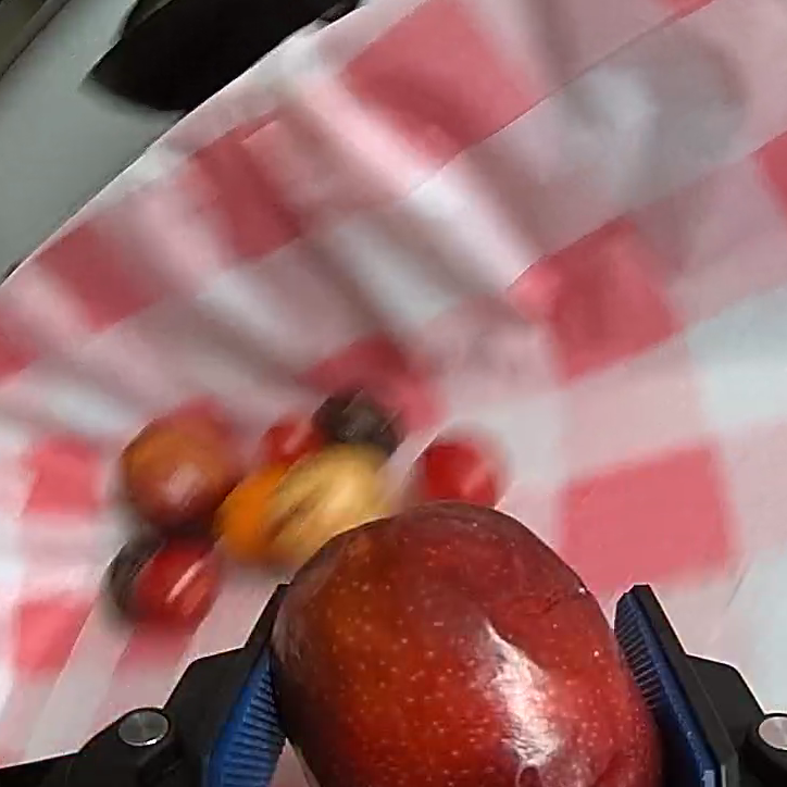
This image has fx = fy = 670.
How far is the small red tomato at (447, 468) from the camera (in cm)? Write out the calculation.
Actual size: about 3.0 cm
Opposite edges: (417, 466), (502, 474)
Apparent size = sqrt((502 - 417)^2 + (474 - 466)^2) = 85 px
Distance = focal length * actual size / apparent size = 670 * 3.0 / 85 = 23.6 cm
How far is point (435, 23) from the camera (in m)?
0.20
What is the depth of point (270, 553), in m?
0.26
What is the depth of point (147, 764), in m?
0.07
